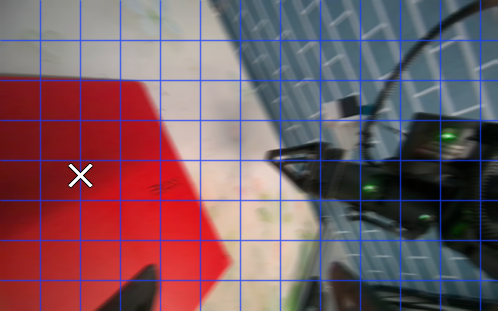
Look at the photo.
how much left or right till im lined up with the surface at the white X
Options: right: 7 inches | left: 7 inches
left: 7 inches
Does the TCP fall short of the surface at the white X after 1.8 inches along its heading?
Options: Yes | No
Yes
